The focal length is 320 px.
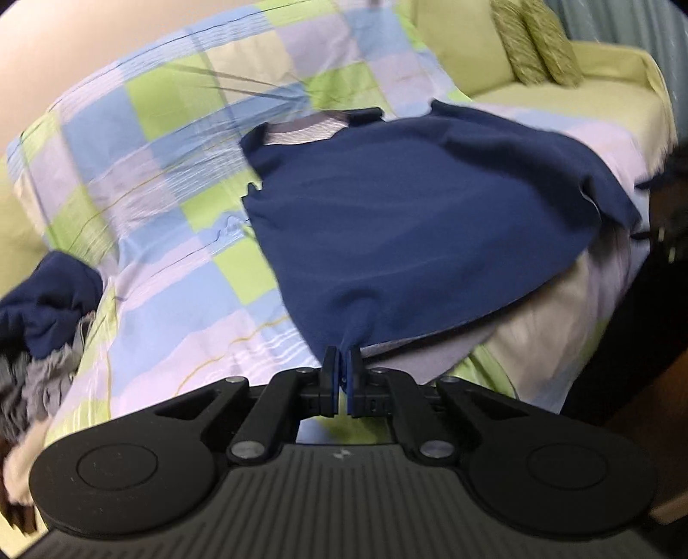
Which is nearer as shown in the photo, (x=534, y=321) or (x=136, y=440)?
(x=136, y=440)

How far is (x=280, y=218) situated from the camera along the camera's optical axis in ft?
1.218

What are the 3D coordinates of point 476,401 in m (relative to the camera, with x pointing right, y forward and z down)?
(0.037, 0.082, 0.035)

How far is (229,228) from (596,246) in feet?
1.444

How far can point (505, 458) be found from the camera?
5.2cm

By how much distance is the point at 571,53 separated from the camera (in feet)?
2.170

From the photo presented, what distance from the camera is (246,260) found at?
13.30 inches

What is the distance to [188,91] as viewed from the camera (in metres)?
0.484

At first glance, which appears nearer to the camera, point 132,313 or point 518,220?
point 518,220

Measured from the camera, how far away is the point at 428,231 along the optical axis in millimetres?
252

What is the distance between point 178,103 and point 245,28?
0.714 feet

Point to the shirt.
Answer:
[413, 206]

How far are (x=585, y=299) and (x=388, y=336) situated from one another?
0.181 meters

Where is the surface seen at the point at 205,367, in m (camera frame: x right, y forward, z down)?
(-0.106, 0.221, 0.066)

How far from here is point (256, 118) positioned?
565 mm

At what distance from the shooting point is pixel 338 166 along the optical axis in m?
0.451

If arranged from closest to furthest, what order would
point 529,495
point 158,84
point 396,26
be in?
point 529,495
point 158,84
point 396,26

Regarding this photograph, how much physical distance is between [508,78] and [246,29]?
83.6cm
